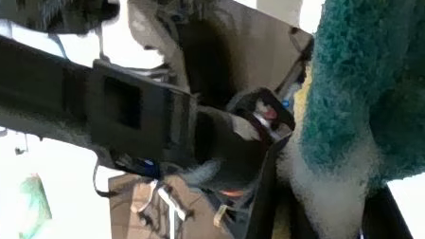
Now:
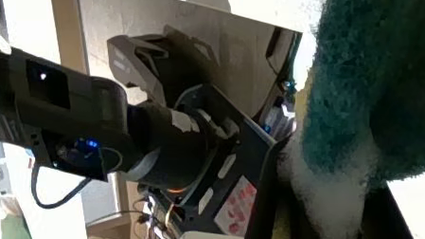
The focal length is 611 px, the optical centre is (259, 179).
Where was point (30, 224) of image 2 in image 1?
[46, 185]
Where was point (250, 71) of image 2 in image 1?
[272, 46]
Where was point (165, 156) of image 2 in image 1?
[226, 167]
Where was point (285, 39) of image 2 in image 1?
hidden
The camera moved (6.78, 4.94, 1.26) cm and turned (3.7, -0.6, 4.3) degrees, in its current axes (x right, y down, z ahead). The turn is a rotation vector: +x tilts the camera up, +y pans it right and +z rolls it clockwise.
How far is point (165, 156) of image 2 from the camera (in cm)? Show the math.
Same point in image 1: (226, 167)
Lens distortion: small
Corrected for the turn = (226, 167) rotated by (-3.7, 0.6, -4.3) degrees = (233, 209)
Disparity in x = 233 - 165 = 68 px
Pixels from centre = 233 - 259 = -26 px
Depth = (focal length * move right - pixels from centre * move ahead) / disparity = (611 * 6.78 - (-26) * 1.26) / 68 = (4142.58 - (-32.76)) / 68 = 4175.34 / 68 = 61.4 cm
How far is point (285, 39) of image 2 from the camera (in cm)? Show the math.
Same point in image 1: hidden, so can't triangulate
Depth by eye: about 193.2 cm
